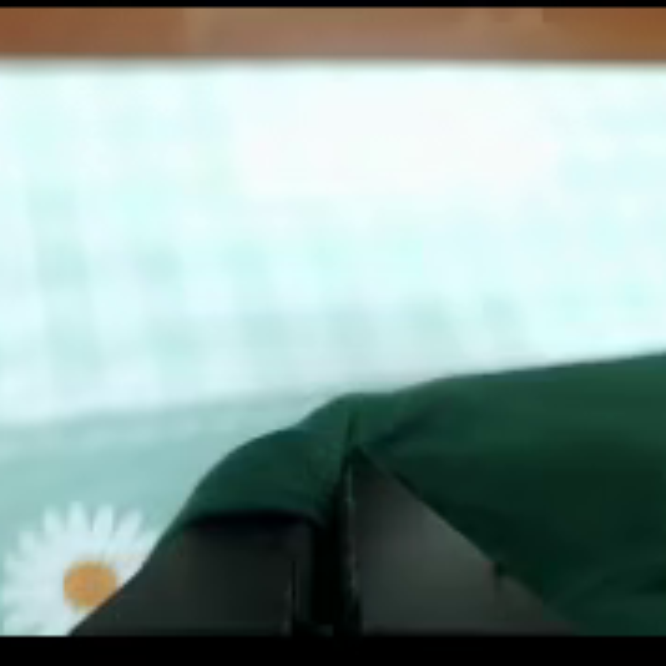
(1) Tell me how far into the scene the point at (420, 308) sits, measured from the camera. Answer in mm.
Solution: 801
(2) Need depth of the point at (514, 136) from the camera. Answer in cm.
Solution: 94.1
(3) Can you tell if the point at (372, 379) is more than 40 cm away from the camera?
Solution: Yes
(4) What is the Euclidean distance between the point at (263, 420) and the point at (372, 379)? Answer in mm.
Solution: 103
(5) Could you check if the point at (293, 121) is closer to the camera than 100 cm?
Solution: Yes
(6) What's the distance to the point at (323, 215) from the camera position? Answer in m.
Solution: 0.821
